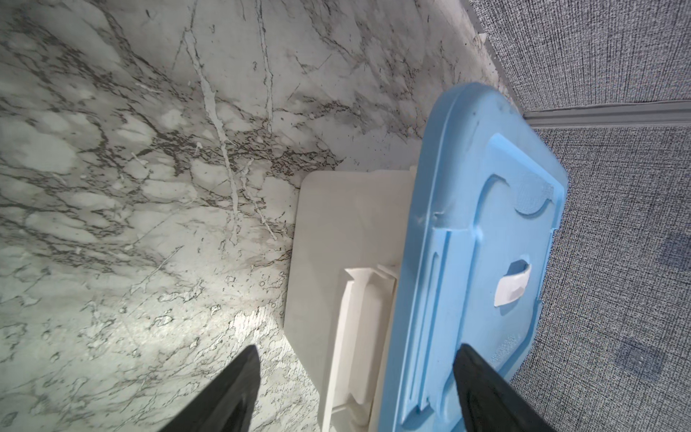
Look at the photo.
The blue lid near 486,224 — how much sideways and how much up or down to line up?
(A) left 8.1 cm; down 2.1 cm (B) right 8.1 cm; up 2.1 cm (C) left 8.1 cm; up 2.1 cm (D) right 8.1 cm; down 2.1 cm
(B)
What's the lateral misalignment of the white box near 337,224 relative to the jaws?
left 1.3 cm
How far away along the pointing direction is the blue lid near 486,224 from the gripper fingertips?
(A) 13.8 cm (B) 6.8 cm (C) 28.0 cm (D) 3.3 cm
(B)
Compute the lateral displacement of the side latch near 359,318 from the center of the fingertips.
right 0.4 cm
